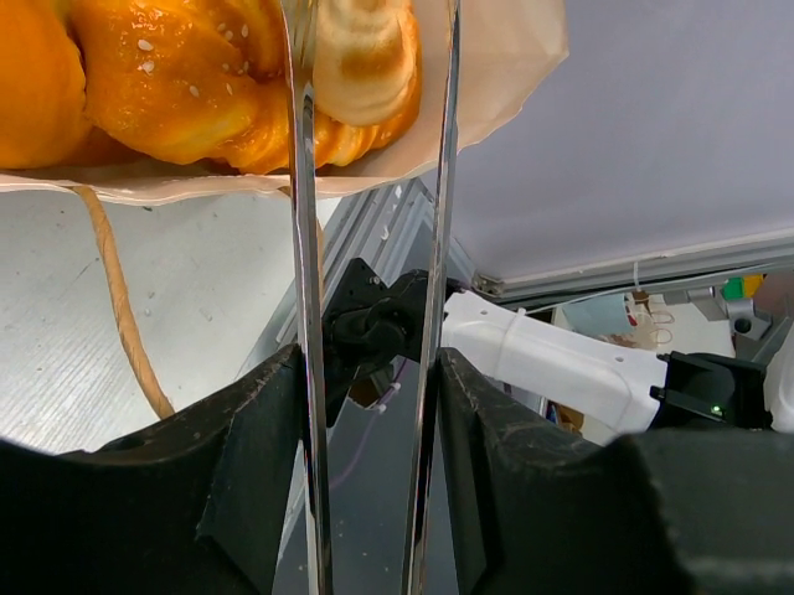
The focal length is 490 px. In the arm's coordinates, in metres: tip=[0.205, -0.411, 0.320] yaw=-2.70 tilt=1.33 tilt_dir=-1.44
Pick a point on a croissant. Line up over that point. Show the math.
Croissant: pixel (186, 87)
Going straight down, the gripper lands at: (42, 406)
Offset right in the image: about -0.046 m (measured parallel to the ground, though from here the point appears right of the landing spot)
Offset up in the image: about 0.096 m
Image right, in the arm's axes = (cos(yaw), sin(yaw)) = (cos(-2.70), sin(-2.70)) = (-0.904, -0.427)
Image up, in the arm's axes = (-sin(yaw), cos(yaw)) = (0.427, -0.904)
Move = offset right * image right + offset up * image up = -0.046 * (-0.904, -0.427) + 0.096 * (0.427, -0.904) = (0.083, -0.067) m
Target = tip + move = (0.205, -0.411) + (0.083, -0.067) = (0.288, -0.478) m
Distance to move = sqrt(0.083^2 + (-0.067)^2) = 0.107 m
Lined up already (within 0.02 m)? 0.107 >= 0.02, so no
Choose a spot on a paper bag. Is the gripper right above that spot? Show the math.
Paper bag: pixel (514, 37)
Going straight down, the gripper lands at: (42, 406)
Offset right in the image: about 0.106 m
Offset up in the image: about 0.199 m
Image right, in the arm's axes = (cos(yaw), sin(yaw)) = (cos(-2.70), sin(-2.70)) = (-0.904, -0.427)
Image up, in the arm's axes = (-sin(yaw), cos(yaw)) = (0.427, -0.904)
Move = offset right * image right + offset up * image up = 0.106 * (-0.904, -0.427) + 0.199 * (0.427, -0.904) = (-0.011, -0.225) m
Target = tip + move = (0.205, -0.411) + (-0.011, -0.225) = (0.194, -0.636) m
Distance to move = sqrt((-0.011)^2 + (-0.225)^2) = 0.225 m
Lined up (within 0.02 m)? 0.225 >= 0.02, so no
